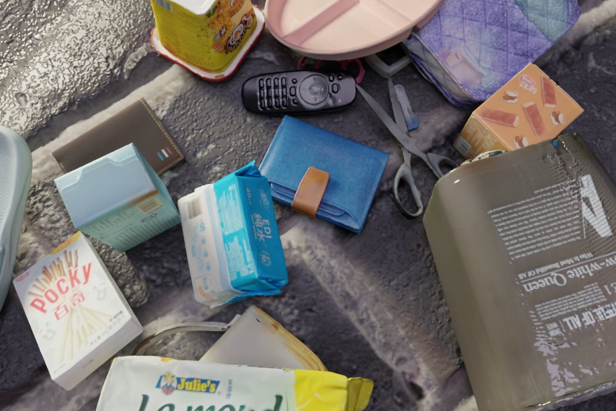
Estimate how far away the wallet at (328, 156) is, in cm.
69.0
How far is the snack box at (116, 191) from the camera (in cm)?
60.3
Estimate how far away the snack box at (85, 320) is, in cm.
60.6
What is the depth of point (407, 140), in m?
0.690
